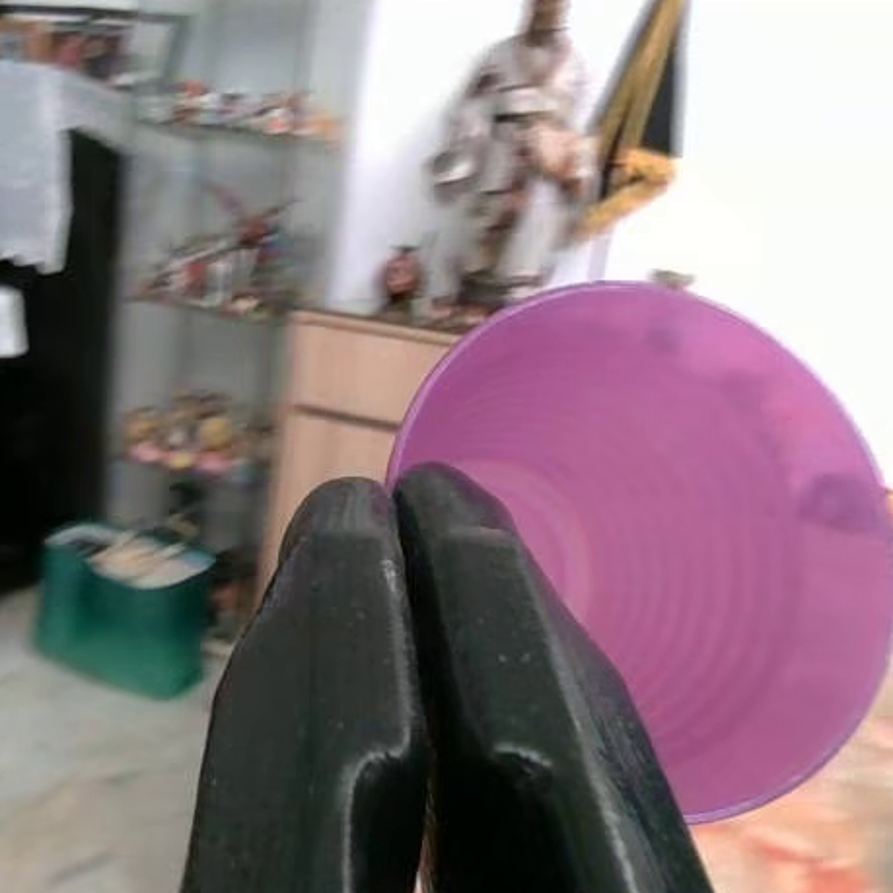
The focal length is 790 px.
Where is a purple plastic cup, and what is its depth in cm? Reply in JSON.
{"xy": [681, 475], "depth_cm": 14.6}
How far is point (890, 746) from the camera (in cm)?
56.4
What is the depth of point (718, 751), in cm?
12.1
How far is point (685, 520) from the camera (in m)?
0.147
